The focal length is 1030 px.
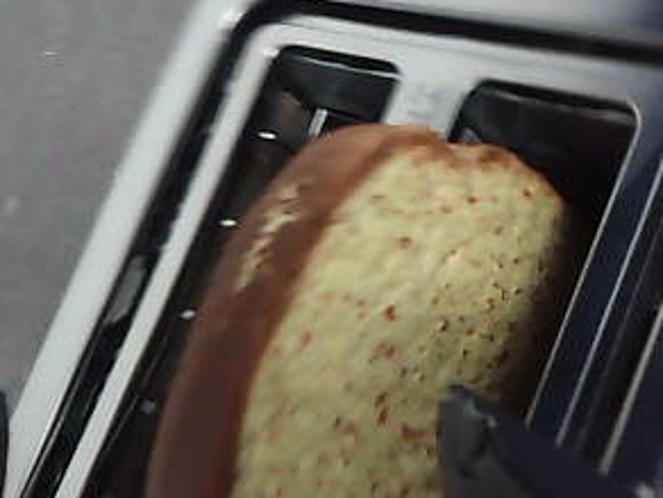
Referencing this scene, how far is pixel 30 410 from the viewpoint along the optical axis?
0.27m

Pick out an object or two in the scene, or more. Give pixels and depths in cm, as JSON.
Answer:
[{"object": "bread", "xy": [382, 371], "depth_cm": 19.8}]

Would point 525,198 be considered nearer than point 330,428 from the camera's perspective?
No

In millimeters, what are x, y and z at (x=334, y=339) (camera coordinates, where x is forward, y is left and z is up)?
(190, -1, -17)

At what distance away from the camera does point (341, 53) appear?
0.26 meters

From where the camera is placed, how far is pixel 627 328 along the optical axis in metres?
0.20

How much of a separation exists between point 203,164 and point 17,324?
0.922 feet

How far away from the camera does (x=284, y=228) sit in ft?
0.62

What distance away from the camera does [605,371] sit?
0.20 m

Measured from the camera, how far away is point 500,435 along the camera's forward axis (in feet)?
0.39

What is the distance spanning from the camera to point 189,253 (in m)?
0.27

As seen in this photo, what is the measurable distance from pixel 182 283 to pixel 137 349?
21 mm

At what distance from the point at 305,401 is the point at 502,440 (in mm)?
75

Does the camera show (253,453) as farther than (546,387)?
No

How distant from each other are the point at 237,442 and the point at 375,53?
0.11 metres

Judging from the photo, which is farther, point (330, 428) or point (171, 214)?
point (171, 214)

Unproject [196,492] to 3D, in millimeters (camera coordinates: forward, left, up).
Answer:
(182, 24, -43)

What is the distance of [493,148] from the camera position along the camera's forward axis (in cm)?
22.4
